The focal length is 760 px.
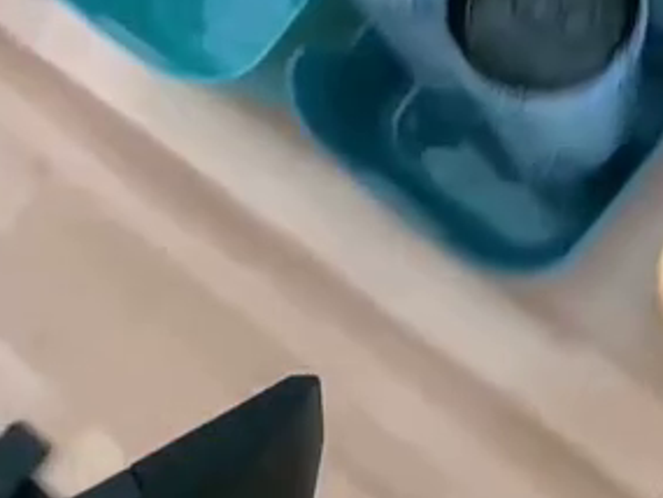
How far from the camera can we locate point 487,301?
1.166ft

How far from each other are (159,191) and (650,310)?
26.2cm

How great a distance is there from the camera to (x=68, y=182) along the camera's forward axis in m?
0.448

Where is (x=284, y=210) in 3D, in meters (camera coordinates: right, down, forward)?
(-0.022, -0.020, 0.399)

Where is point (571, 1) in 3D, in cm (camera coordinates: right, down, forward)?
(6.7, -6.9, 20.3)

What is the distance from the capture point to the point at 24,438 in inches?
16.92

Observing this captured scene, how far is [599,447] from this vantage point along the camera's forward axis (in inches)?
12.94

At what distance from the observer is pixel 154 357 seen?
16.37 inches

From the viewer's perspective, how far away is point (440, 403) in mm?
358

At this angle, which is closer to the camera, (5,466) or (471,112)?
(471,112)

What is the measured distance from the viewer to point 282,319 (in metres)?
0.392

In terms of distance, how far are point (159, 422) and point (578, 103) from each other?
289 mm

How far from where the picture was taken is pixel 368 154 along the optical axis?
0.358 m

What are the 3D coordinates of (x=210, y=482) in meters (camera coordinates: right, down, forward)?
(-0.011, 0.022, 0.074)

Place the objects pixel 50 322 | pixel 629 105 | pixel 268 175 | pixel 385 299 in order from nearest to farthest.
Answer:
1. pixel 629 105
2. pixel 385 299
3. pixel 268 175
4. pixel 50 322

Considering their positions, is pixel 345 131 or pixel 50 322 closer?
pixel 345 131

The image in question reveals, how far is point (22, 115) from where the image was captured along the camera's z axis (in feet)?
1.524

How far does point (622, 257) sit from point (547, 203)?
0.141 feet

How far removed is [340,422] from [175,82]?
20.4 cm

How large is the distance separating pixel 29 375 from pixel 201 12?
219mm

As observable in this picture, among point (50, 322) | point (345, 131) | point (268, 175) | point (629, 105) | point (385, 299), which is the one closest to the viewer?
point (629, 105)

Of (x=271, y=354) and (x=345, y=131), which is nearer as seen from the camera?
(x=345, y=131)

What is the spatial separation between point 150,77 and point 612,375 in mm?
292
